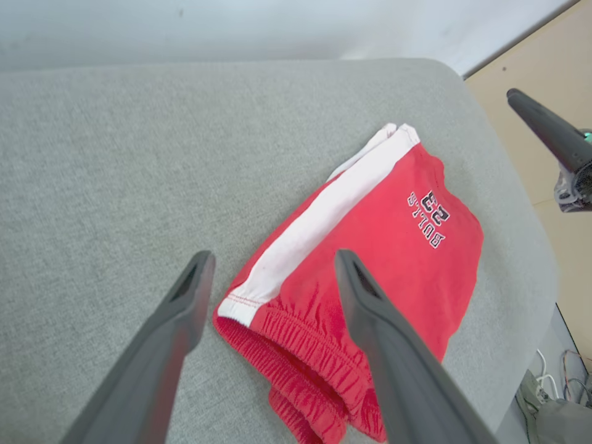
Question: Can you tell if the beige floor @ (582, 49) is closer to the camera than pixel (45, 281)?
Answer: no

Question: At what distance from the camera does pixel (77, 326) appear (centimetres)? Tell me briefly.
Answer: The camera sees pixel (77, 326) at a depth of 14 cm.

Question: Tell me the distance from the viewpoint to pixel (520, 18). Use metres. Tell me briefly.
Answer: Measured from the camera, pixel (520, 18) is 0.97 m away.

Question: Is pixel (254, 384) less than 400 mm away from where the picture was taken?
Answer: yes

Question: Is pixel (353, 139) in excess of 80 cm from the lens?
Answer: no

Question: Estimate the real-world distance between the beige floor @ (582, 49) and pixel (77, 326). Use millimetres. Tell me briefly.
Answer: The estimated distance from pixel (77, 326) to the beige floor @ (582, 49) is 1294 mm.

